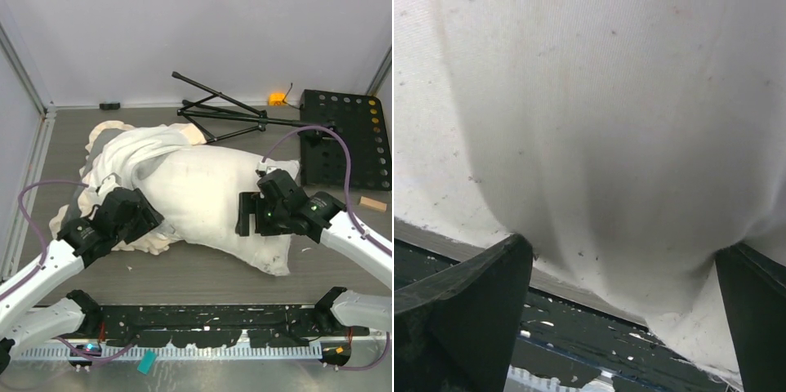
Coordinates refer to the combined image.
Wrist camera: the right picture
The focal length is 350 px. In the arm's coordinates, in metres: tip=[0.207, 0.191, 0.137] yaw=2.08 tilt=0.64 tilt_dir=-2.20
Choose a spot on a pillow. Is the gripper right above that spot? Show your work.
Pillow: at (630, 122)
Spot straight below the gripper: (622, 242)
Gap right in the image ≈ 0.006 m
Gap up in the image ≈ 0.050 m
Image right, in the arm's axes = (cos(yaw), sin(yaw)) = (cos(2.08), sin(2.08)) = (-0.487, 0.873)
Image up, in the arm's axes = (-sin(yaw), cos(yaw)) = (-0.873, -0.487)
Move = gap right × image right + gap up × image up = 0.006 × (-0.487, 0.873) + 0.050 × (-0.873, -0.487) = (-0.047, -0.019) m
Goal = tip + move = (0.207, 0.191) + (-0.047, -0.019) = (0.160, 0.172) m
Distance to move = √((-0.047)² + (-0.019)²) = 0.051 m
Lined up (within 0.02 m)? 0.051 ≥ 0.02, so no
